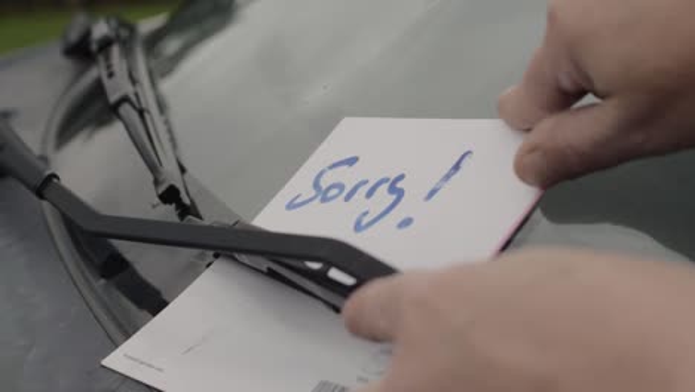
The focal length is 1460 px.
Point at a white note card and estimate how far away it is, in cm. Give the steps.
Position in the image: (410, 190)
Edges: (265, 208), (538, 190)
Apparent span = sqrt((538 - 265)^2 + (208 - 190)^2) = 274 px
Actual span ≈ 13.5 cm
Distance from the camera = focal length * actual span / apparent span = 1460 * 13.5 / 274 = 71.9 cm
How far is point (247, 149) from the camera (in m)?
0.830
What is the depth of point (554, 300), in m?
0.559
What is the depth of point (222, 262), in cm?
73.7
